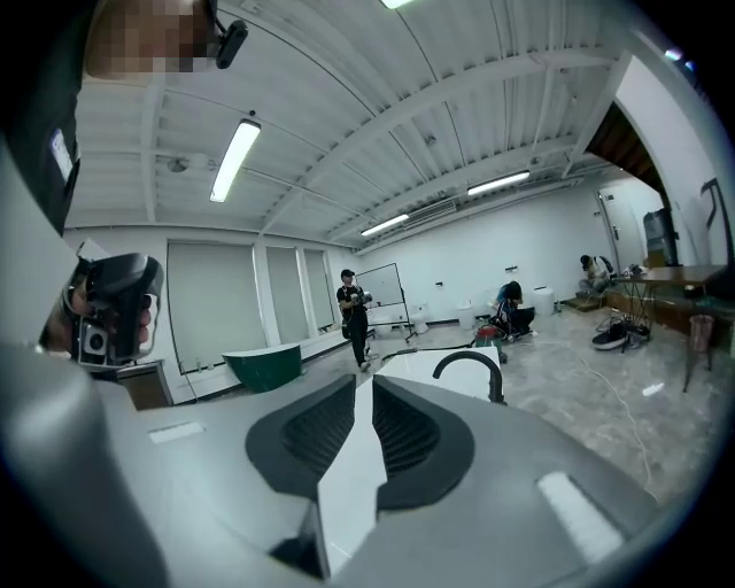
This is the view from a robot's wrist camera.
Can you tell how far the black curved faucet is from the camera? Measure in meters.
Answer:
Approx. 0.40 meters
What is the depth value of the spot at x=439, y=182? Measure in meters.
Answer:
Approx. 2.77 meters
